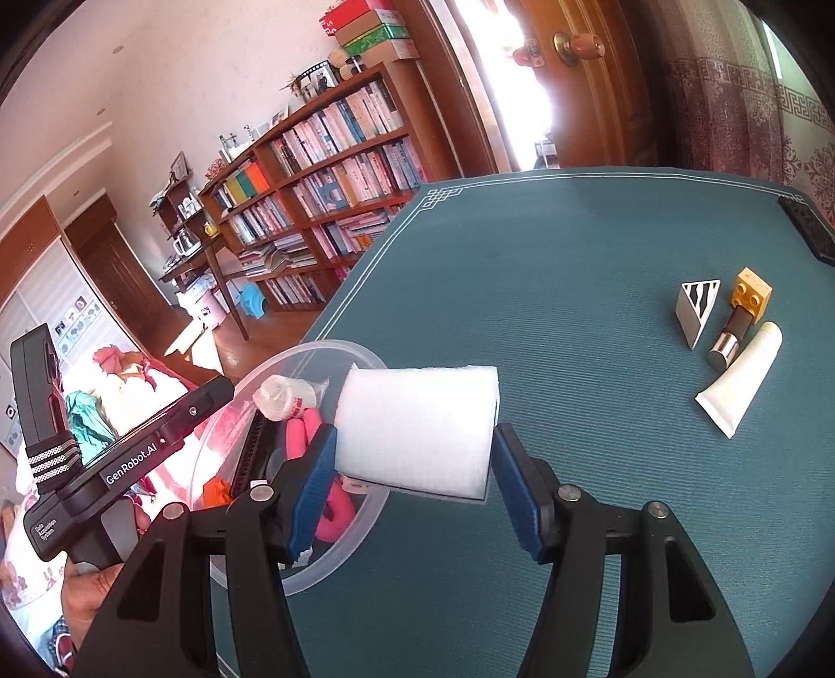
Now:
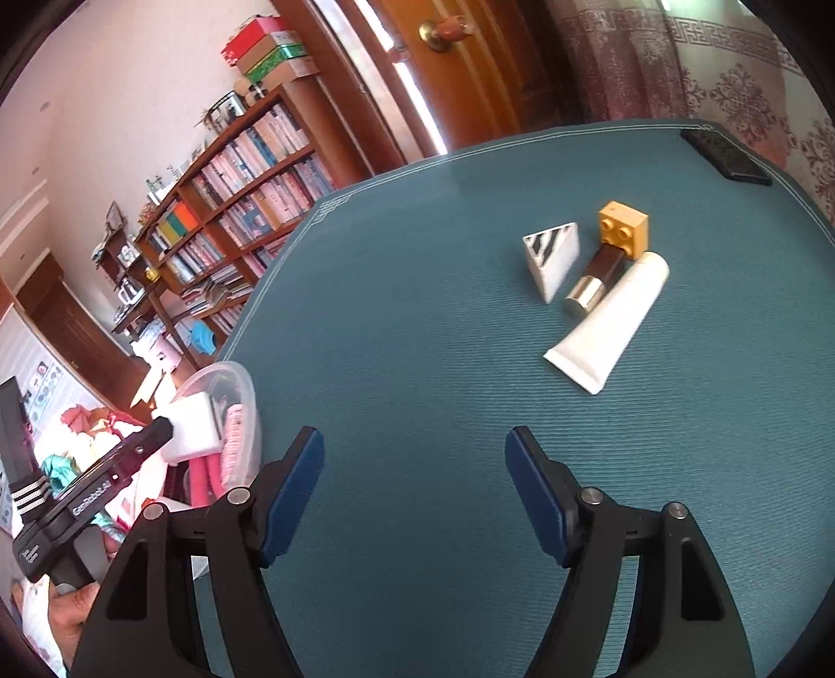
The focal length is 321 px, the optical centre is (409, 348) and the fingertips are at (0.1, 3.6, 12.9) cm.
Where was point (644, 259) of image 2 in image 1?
[768, 328]
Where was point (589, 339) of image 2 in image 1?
[729, 390]
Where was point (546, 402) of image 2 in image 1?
[691, 440]
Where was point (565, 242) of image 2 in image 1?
[713, 298]
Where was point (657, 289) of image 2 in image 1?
[774, 355]
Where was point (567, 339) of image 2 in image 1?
[712, 387]
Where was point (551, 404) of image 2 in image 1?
[695, 442]
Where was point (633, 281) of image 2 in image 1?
[761, 346]
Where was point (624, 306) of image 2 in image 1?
[755, 366]
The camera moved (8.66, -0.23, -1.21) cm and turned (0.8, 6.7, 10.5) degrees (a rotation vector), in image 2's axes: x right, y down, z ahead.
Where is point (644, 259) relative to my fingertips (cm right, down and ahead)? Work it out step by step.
Match in image 1: (768, 328)
Lens distortion: too large to triangulate
Depth ≈ 15.5 cm
Right of the camera ≈ 14.6 cm
Down from the camera ≈ -5.5 cm
Offset = (right, down, depth) − fingertips = (14.6, -5.5, 15.5) − (0.1, 3.6, 12.9) = (14.5, -9.1, 2.6) cm
Between the fingers? no
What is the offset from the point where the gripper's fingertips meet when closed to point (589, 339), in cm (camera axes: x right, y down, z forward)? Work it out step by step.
Match in image 1: (729, 390)
Lens distortion: too large to triangulate
Depth ≈ 15.8 cm
Right of the camera ≈ 10.0 cm
Down from the camera ≈ -0.5 cm
Offset = (right, down, depth) − fingertips = (10.0, -0.5, 15.8) − (0.1, 3.6, 12.9) = (9.9, -4.1, 2.9) cm
Between the fingers? no
